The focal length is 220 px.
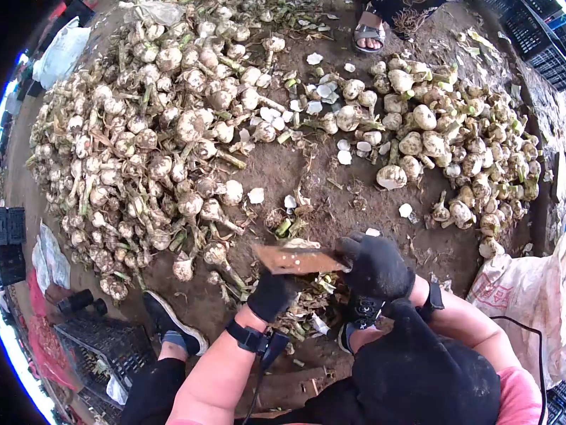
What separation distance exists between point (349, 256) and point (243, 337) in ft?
0.650

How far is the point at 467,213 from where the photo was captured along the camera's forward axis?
14.29 inches

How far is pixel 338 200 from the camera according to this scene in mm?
469

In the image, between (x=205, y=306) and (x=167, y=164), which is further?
(x=205, y=306)

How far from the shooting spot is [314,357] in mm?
505

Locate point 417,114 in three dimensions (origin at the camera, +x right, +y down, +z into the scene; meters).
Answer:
(0.268, -0.206, 0.352)

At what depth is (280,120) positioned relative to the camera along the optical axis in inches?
18.83

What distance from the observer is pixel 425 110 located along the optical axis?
34.1 cm

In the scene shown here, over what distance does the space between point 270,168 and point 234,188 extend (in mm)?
92

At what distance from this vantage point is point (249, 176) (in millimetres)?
495

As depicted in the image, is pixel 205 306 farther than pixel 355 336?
Yes

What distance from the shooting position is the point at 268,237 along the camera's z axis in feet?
1.625

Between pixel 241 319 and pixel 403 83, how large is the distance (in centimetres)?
55.1

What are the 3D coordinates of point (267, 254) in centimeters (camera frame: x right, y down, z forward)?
(-1.7, 4.5, 23.2)

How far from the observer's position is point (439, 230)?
445mm

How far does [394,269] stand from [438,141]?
0.965 feet

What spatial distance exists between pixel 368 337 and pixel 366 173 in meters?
0.354

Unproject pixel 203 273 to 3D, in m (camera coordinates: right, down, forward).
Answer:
(-0.215, 0.159, 0.538)

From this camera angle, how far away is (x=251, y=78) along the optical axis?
44.7cm

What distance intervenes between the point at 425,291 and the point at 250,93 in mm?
515
